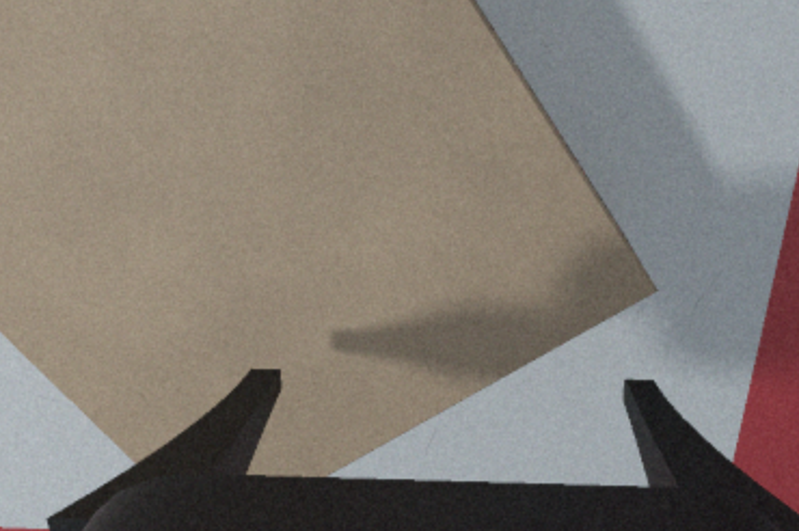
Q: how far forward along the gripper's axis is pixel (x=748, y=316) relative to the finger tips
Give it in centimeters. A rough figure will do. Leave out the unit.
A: 6
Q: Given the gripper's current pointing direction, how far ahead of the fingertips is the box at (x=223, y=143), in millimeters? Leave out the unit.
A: 17
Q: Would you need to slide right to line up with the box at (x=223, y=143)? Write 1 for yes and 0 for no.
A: 0
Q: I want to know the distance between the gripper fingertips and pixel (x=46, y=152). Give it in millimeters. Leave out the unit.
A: 114
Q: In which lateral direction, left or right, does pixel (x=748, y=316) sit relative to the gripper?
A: right
